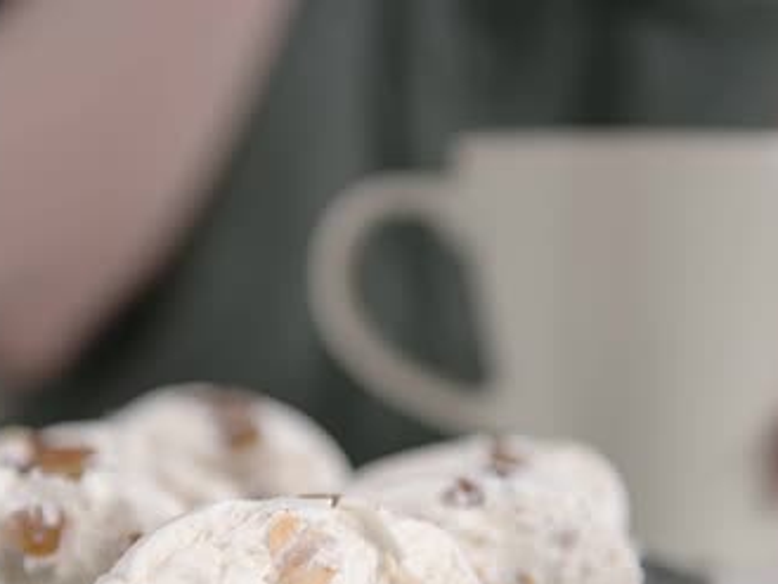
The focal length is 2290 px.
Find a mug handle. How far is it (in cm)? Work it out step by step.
Location: (353, 313)
Edge pixels: (355, 185), (424, 419)
Size in the image = √((424 − 355)² + (419 − 185)²) = 244 px
True size ≈ 5.8 cm
Distance from the camera = focal length × true size ÷ size in the image = 2290 × 5.8 ÷ 244 = 54.4 cm
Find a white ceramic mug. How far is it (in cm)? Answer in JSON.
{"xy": [632, 306], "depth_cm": 50.0}
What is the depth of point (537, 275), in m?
0.51
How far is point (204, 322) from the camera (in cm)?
69.4
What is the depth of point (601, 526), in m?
0.40
